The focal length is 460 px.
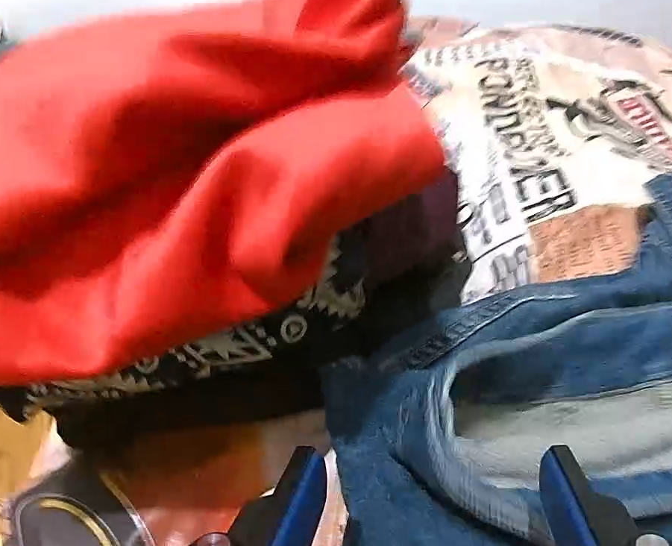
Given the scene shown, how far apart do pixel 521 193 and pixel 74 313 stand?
29.0cm

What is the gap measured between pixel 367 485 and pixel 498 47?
0.523 meters

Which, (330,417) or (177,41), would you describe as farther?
(330,417)

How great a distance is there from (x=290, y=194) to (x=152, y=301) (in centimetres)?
5.0

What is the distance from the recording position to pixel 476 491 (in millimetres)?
151

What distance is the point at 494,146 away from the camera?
1.280 ft

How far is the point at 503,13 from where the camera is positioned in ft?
3.632

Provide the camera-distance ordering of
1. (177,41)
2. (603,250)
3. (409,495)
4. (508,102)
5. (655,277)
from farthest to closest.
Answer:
(508,102) > (603,250) > (655,277) > (409,495) > (177,41)

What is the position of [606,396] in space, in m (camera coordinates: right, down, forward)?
(0.120, 0.053, 0.173)

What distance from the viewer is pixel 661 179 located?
21.9 cm

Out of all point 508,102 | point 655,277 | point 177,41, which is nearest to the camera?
point 177,41

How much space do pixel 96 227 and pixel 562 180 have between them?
0.297 metres

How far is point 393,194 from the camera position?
0.138 meters

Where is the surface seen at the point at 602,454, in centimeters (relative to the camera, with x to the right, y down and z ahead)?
(10.9, 7.4, 15.6)

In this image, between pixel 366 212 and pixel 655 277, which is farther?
pixel 655 277

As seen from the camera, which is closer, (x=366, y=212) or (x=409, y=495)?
(x=366, y=212)

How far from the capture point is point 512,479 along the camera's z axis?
16.1cm

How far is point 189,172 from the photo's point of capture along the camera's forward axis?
0.427 feet

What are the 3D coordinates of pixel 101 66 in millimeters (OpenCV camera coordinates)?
(-76, -65, 119)

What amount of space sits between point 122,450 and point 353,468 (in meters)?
0.141

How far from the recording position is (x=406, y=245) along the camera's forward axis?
0.210m

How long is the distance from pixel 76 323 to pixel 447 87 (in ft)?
1.508

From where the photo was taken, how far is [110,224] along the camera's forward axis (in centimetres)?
12.7
